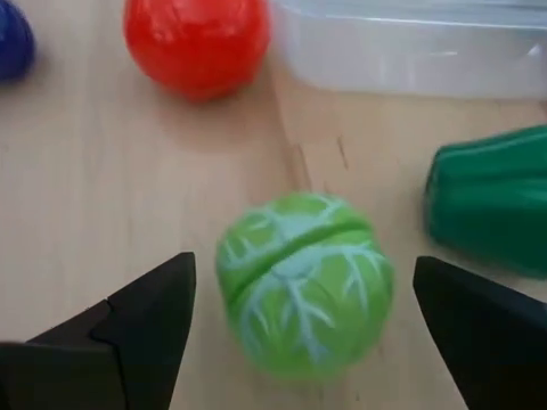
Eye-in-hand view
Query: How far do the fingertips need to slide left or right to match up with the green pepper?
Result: 6.4 centimeters right
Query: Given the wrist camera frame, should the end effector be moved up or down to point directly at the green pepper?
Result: Up
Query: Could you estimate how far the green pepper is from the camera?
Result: 10.5 centimeters
